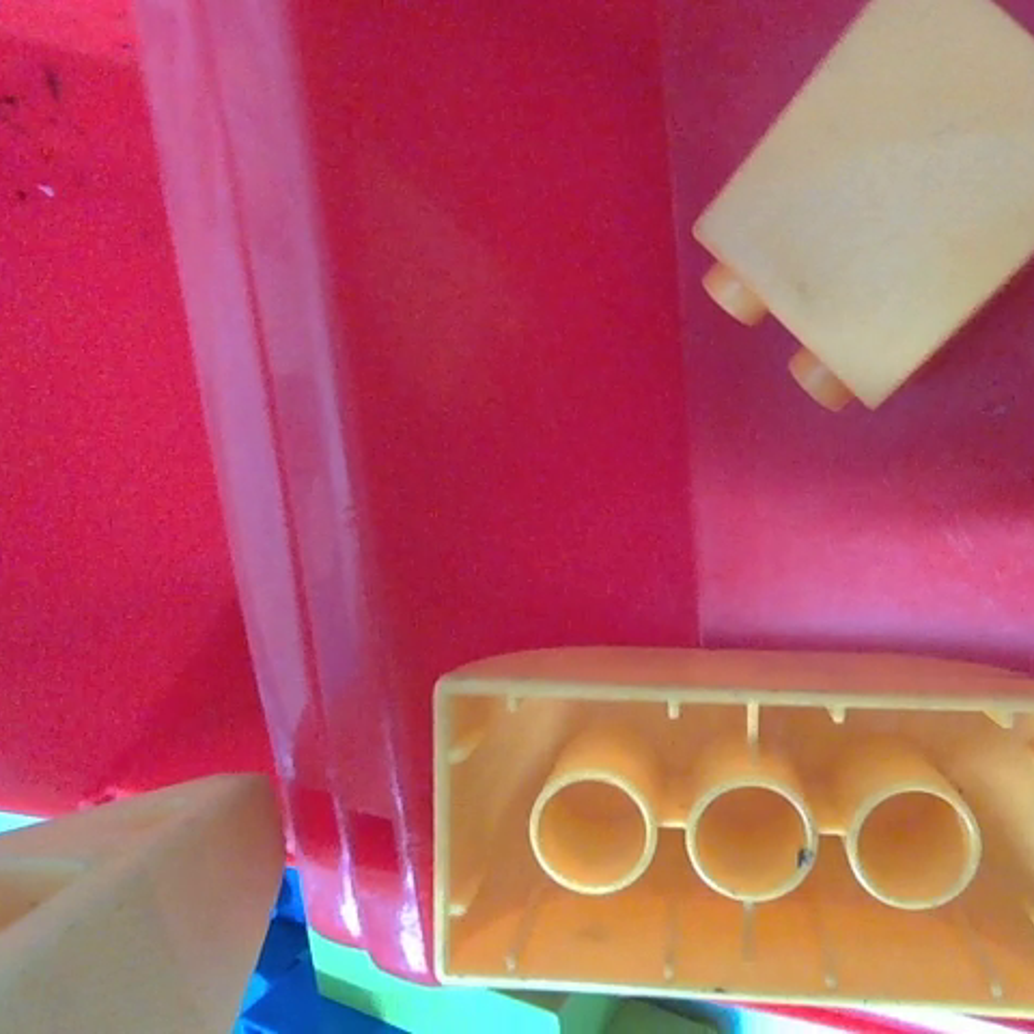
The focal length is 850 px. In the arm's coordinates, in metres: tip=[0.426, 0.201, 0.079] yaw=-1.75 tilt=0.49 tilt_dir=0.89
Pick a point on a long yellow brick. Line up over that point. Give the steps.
Long yellow brick: at (761, 714)
Spot straight below the gripper: (656, 819)
Offset right in the picture ≈ 0.013 m
Offset up in the picture ≈ 0.019 m
Picture right, in the arm's axes = (cos(yaw), sin(yaw)) = (cos(-1.75), sin(-1.75)) = (-0.178, -0.984)
Picture up, in the arm's axes = (-sin(yaw), cos(yaw)) = (0.984, -0.178)
Move = offset right * picture right + offset up * picture up = 0.013 * (-0.178, -0.984) + 0.019 * (0.984, -0.178) = (0.016, -0.016) m
Goal = tip + move = (0.426, 0.201) + (0.016, -0.016) = (0.442, 0.185) m
Distance to move = sqrt(0.016^2 + (-0.016)^2) = 0.023 m
Lined up to begin with (within 0.02 m)? 0.023 >= 0.02, so no
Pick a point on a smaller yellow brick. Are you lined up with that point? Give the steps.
Smaller yellow brick: at (918, 182)
Spot straight below the gripper: (656, 819)
Offset right in the picture ≈ 0.020 m
Offset up in the picture ≈ 0.069 m
Picture right, in the arm's axes = (cos(yaw), sin(yaw)) = (cos(-1.75), sin(-1.75)) = (-0.178, -0.984)
Picture up, in the arm's axes = (-sin(yaw), cos(yaw)) = (0.984, -0.178)
Move = offset right * picture right + offset up * picture up = 0.020 * (-0.178, -0.984) + 0.069 * (0.984, -0.178) = (0.064, -0.032) m
Goal = tip + move = (0.426, 0.201) + (0.064, -0.032) = (0.490, 0.169) m
Distance to move = sqrt(0.064^2 + (-0.032)^2) = 0.072 m
Lined up (within 0.02 m)? 0.072 >= 0.02, so no
